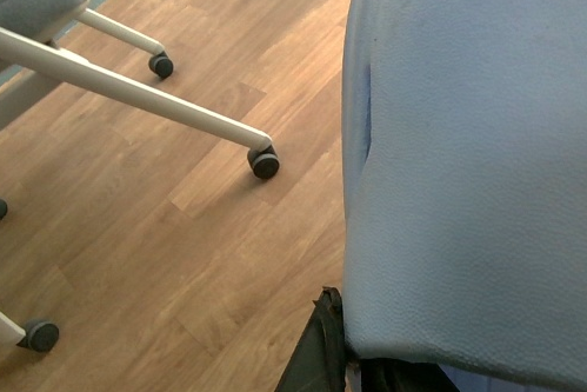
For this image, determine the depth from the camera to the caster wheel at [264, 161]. Roughly 76.1 cm.
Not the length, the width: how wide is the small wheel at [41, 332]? 5.1 cm
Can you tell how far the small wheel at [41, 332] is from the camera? 74.7 cm or so.
